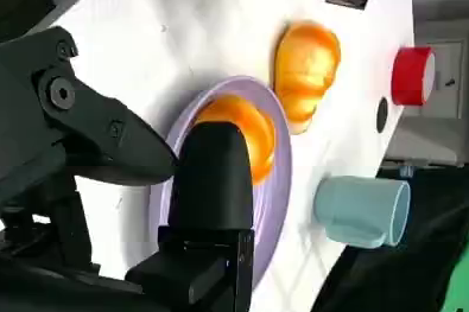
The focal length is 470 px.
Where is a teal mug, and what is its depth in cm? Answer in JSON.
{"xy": [362, 212], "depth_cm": 53.4}
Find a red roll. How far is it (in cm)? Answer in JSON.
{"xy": [412, 84], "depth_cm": 72.6}
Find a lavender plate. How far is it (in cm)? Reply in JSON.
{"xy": [272, 192], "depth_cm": 44.6}
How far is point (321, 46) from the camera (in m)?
0.419
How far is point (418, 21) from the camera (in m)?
2.027
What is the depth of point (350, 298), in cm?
101.2
